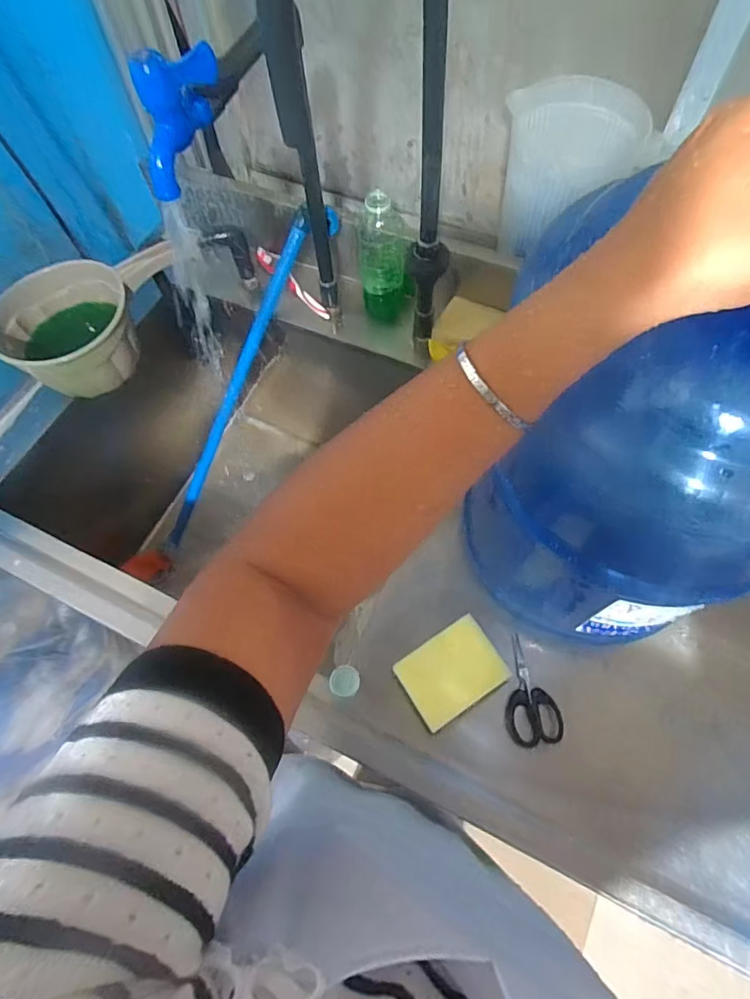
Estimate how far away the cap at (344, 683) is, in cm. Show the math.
Opposite edges: (344, 664), (344, 698)
True span across the view ≈ 3.6 cm
Span in the image = 698 − 664 = 34 px
Focal length ≈ 520 px
Depth = focal length × true span ÷ span in the image = 520 × 3.6 ÷ 34 = 55.1 cm
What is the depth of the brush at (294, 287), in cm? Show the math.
Opposite edges: (256, 249), (329, 320)
True span across the view ≈ 16.0 cm
Span in the image = √((329 − 256)² + (320 − 249)²) = 102 px
Depth = focal length × true span ÷ span in the image = 520 × 16.0 ÷ 102 = 81.6 cm
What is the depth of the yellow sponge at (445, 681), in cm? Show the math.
Opposite edges: (410, 702), (492, 644)
True span across the view ≈ 10.6 cm
Span in the image = √((492 − 410)² + (702 − 644)²) = 100 px
Depth = focal length × true span ÷ span in the image = 520 × 10.6 ÷ 100 = 55.1 cm
